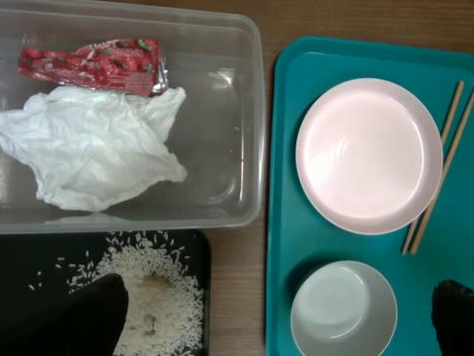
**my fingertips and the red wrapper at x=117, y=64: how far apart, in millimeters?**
316 mm

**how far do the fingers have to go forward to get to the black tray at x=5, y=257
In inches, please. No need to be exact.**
8 in

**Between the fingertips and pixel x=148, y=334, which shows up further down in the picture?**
pixel x=148, y=334

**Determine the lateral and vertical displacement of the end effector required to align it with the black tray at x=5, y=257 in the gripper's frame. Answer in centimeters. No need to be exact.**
29 cm left, 15 cm down

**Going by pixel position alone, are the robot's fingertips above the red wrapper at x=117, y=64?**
no

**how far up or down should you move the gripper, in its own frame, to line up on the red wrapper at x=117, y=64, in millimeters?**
34 mm up

